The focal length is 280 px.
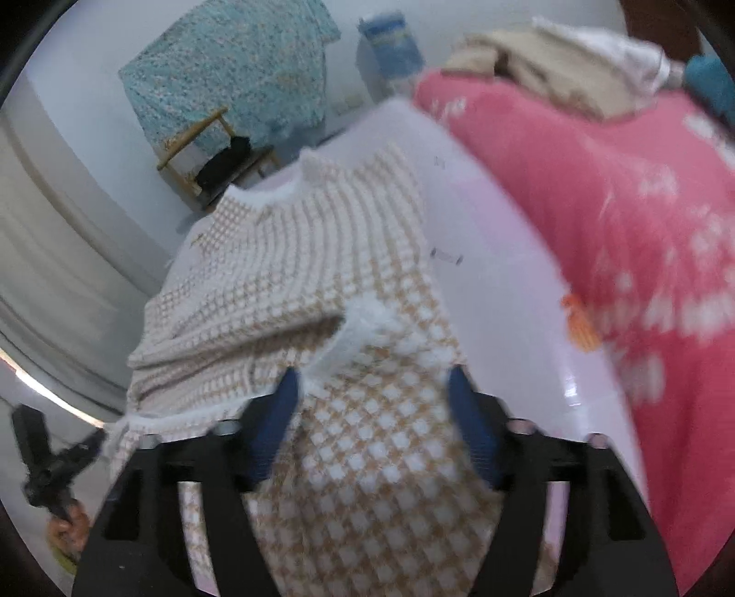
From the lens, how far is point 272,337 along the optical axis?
0.701 ft

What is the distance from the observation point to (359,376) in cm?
15.9

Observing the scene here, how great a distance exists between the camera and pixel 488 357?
0.506 feet

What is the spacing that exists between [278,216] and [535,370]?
0.284 metres

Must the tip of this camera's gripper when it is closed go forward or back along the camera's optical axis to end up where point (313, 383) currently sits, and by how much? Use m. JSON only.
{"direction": "forward", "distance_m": 0.038}

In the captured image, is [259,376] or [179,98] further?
[179,98]

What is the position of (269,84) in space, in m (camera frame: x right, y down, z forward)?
(-0.689, -1.392, 1.306)

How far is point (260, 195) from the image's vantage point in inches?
15.88

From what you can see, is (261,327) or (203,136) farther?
(203,136)

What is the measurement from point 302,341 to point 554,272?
190 millimetres

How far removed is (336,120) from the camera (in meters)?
1.551

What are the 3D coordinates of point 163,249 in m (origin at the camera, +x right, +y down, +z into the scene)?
(-1.258, -0.304, 1.290)

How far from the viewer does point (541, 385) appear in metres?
0.133

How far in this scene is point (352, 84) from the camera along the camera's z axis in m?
1.392

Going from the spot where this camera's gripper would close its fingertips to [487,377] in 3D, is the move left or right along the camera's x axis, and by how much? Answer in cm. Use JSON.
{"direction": "right", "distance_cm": 6.2}

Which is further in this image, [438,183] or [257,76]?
[257,76]

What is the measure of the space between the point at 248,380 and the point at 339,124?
6.044ft

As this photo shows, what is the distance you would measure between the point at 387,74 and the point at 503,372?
5.661 ft

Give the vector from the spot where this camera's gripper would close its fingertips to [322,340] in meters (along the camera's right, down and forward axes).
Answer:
(-0.039, -0.008, 0.067)

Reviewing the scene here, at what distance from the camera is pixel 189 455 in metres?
0.061

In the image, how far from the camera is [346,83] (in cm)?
138.1

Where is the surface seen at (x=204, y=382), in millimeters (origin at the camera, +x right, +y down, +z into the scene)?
(-166, 79, 226)

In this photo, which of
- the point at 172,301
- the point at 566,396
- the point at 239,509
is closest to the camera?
the point at 239,509

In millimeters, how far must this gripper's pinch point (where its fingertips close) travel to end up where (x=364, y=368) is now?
29

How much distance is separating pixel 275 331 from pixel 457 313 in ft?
0.419

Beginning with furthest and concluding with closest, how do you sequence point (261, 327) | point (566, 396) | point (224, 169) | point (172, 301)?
1. point (224, 169)
2. point (172, 301)
3. point (261, 327)
4. point (566, 396)

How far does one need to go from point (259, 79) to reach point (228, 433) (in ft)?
6.612
